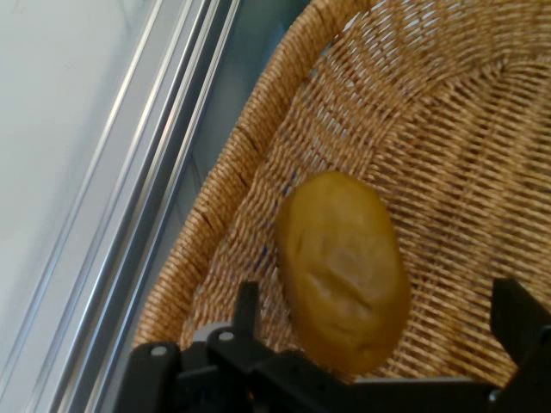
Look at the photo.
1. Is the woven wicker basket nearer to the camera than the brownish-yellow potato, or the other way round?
the brownish-yellow potato
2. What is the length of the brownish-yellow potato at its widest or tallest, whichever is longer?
89 mm
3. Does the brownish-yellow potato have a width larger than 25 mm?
yes
